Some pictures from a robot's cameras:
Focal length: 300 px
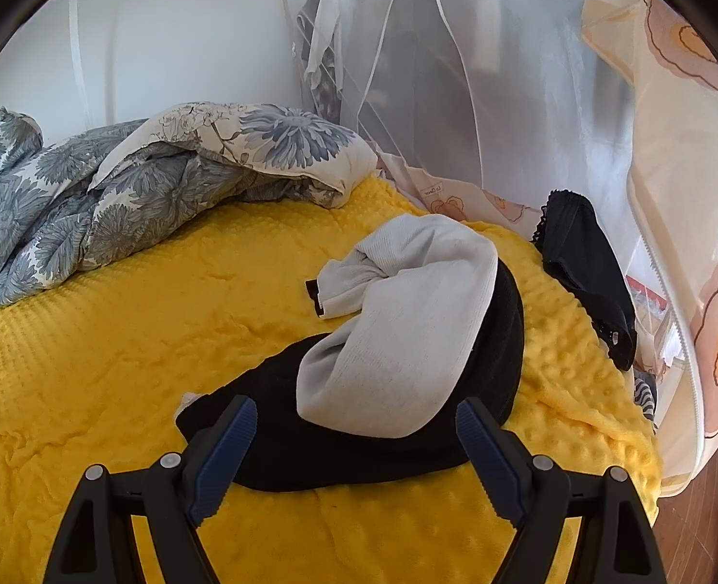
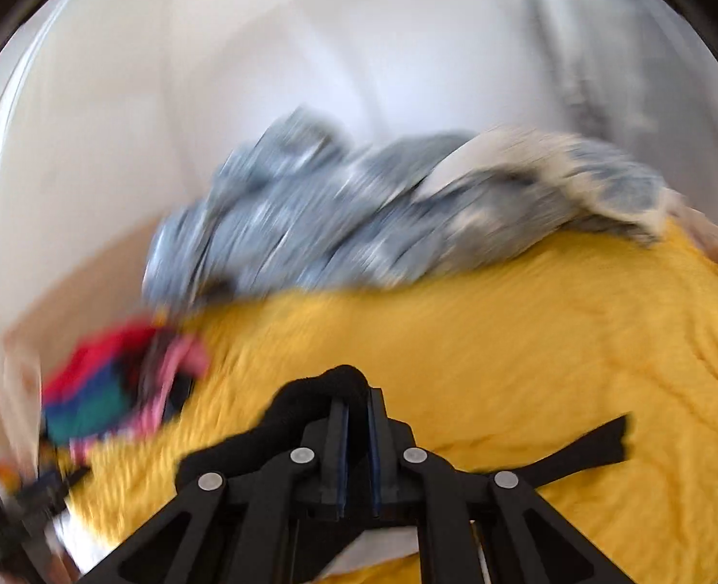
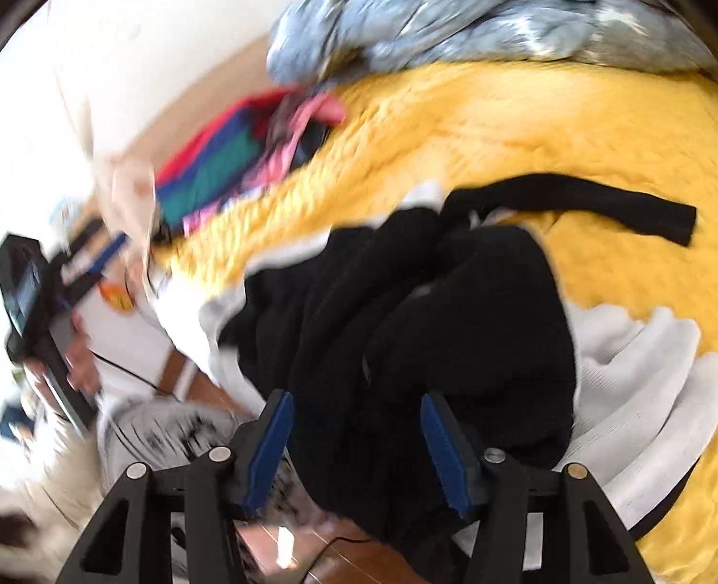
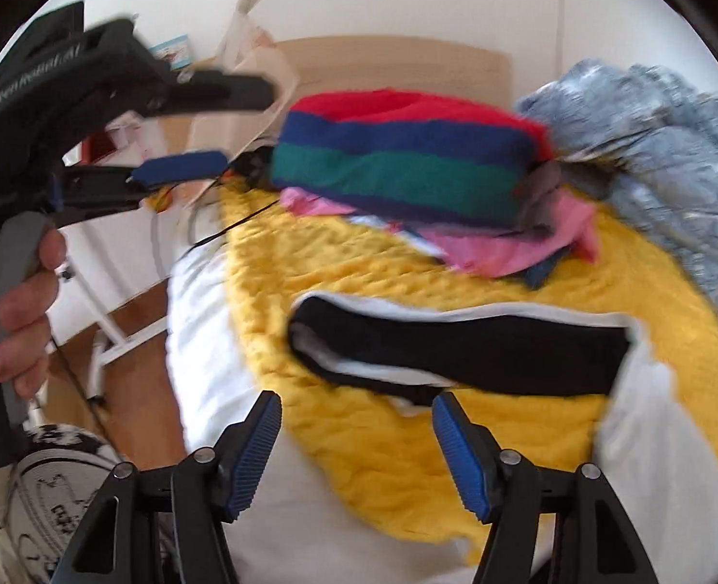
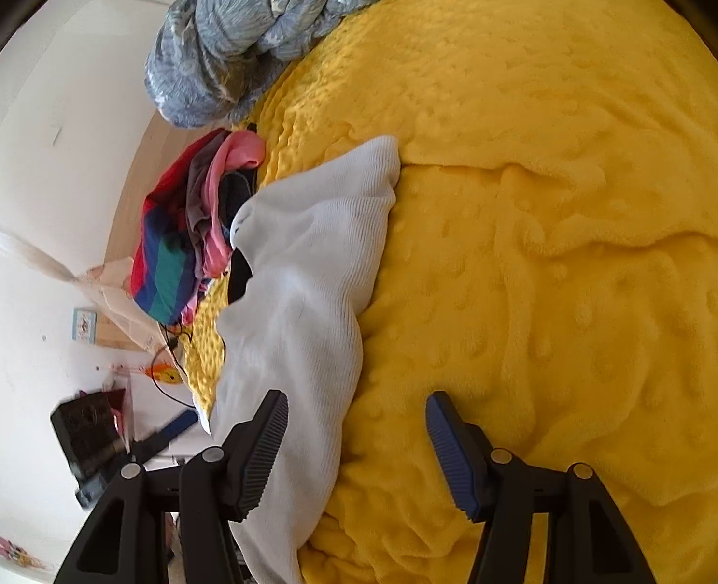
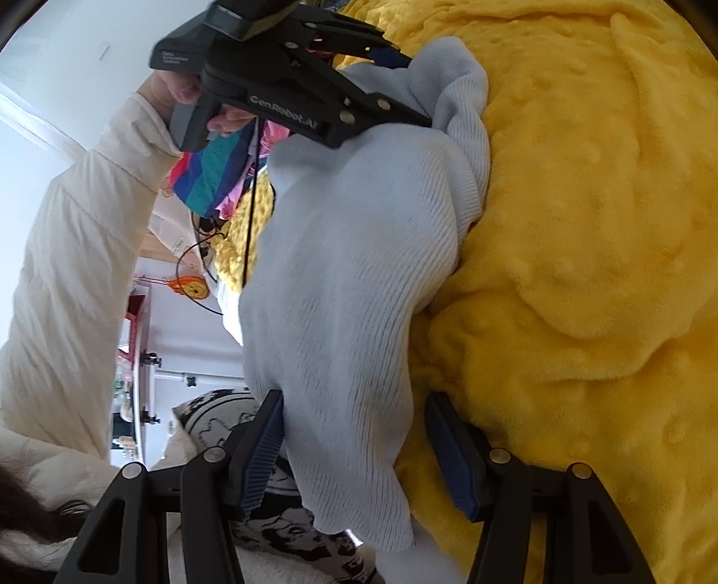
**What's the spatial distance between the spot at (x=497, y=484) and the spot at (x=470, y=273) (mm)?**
67 mm

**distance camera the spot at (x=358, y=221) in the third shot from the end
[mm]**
381 mm

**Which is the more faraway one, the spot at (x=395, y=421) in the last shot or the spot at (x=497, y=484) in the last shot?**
the spot at (x=395, y=421) in the last shot

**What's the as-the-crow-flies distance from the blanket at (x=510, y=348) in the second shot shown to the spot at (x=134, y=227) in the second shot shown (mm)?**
1560 mm

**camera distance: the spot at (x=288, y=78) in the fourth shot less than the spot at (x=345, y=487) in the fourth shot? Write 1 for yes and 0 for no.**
0

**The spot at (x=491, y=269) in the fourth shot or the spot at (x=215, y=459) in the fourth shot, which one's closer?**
the spot at (x=215, y=459) in the fourth shot

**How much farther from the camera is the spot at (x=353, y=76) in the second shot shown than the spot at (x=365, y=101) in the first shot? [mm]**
291 mm

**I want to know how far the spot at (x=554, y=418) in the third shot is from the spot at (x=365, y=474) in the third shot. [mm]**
89 mm

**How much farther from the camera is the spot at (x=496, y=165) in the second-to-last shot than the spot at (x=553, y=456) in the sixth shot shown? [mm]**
40 mm

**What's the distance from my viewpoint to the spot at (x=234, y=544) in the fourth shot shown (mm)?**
139 mm

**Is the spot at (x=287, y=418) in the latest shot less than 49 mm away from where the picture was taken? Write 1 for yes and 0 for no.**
0

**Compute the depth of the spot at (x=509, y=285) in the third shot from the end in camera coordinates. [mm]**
275 mm

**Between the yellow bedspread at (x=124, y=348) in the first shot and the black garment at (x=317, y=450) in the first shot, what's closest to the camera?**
the black garment

